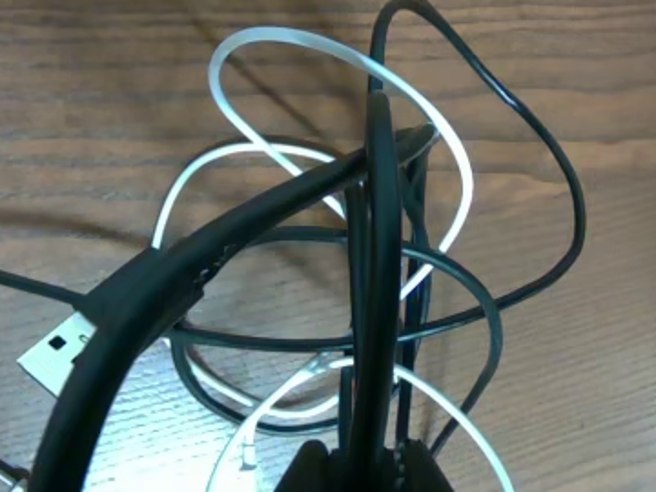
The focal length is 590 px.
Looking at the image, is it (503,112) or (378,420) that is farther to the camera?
(503,112)

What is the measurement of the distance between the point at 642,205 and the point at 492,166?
9.8 centimetres

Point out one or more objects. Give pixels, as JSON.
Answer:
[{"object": "cables", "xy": [363, 303]}]

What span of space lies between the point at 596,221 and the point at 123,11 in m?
0.240

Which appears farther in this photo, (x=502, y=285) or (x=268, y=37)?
(x=502, y=285)

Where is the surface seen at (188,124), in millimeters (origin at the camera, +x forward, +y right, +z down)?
(235, -53, -47)

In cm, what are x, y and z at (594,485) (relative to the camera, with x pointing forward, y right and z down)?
(32.0, 15.1, 13.6)

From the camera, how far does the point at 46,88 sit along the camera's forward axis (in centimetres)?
21.9

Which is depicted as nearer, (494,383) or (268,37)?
(268,37)

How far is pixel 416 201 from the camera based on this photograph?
0.265 meters

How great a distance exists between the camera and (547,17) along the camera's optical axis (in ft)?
0.920

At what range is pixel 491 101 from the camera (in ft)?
0.903

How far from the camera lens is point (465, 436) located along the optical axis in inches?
11.41

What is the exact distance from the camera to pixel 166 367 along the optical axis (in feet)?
0.791

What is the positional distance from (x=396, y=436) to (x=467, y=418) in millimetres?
39

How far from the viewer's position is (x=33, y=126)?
219mm

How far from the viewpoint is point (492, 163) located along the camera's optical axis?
27.9 cm

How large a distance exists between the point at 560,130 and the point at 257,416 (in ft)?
0.652
